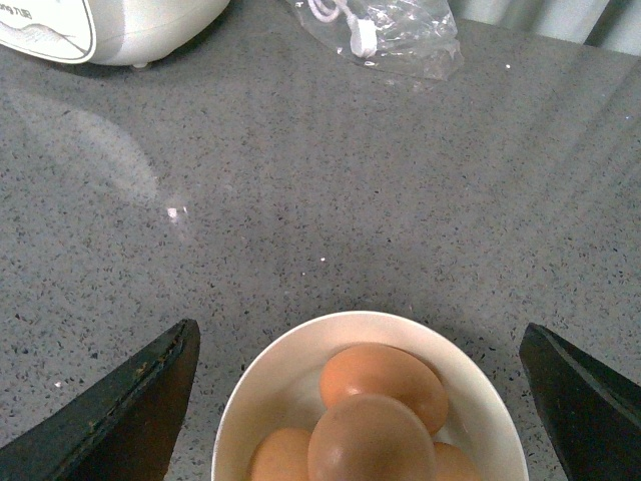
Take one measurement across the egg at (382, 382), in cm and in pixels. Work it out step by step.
Physical size ~ 5.6 cm
Endpoints: (323, 367), (447, 399)
Apparent size = sqrt((447 - 323)**2 + (399 - 367)**2) = 128 px
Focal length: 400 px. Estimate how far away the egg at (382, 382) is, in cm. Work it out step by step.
Distance = focal length * physical size / apparent size = 400 * 5.6 / 128 = 17.5 cm
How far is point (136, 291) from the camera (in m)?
0.231
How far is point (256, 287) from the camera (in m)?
0.238
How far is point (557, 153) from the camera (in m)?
0.333
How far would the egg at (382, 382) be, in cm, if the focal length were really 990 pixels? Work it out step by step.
Distance = focal length * physical size / apparent size = 990 * 5.6 / 128 = 43.3 cm
